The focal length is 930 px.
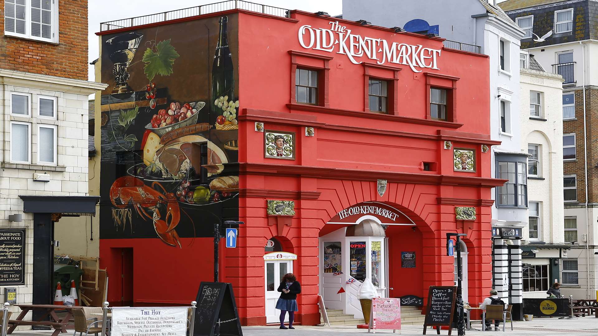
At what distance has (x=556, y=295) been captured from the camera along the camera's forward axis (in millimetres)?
41438

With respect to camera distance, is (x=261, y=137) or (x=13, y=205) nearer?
(x=13, y=205)

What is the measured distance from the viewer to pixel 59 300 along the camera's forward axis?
29234mm

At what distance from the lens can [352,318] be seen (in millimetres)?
31875

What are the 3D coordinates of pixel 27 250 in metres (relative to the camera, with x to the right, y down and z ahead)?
(-7.01, 2.15, 24.12)

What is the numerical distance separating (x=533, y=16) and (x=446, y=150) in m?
23.9

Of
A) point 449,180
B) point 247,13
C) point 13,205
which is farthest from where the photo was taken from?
point 449,180

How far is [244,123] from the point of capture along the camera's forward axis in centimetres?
2909

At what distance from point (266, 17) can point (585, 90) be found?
1131 inches

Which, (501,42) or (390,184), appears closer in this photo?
(390,184)

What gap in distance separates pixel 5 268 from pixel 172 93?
9.33 m

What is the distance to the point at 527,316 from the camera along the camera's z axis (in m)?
38.0

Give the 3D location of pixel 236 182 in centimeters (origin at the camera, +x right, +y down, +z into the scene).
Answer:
(-193, 45, 2900)

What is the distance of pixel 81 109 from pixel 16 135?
1.99 m

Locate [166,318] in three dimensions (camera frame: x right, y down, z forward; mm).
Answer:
(-2702, 3069, 18969)

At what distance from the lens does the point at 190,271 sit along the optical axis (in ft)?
98.0

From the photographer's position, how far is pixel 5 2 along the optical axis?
24078 mm

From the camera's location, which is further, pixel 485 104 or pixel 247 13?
pixel 485 104

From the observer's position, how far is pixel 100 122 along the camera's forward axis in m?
33.2

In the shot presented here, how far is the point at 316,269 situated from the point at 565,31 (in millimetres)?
30239

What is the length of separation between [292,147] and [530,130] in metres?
20.8

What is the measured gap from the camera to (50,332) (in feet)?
76.1

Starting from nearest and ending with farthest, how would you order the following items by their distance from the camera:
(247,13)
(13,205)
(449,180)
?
(13,205) → (247,13) → (449,180)
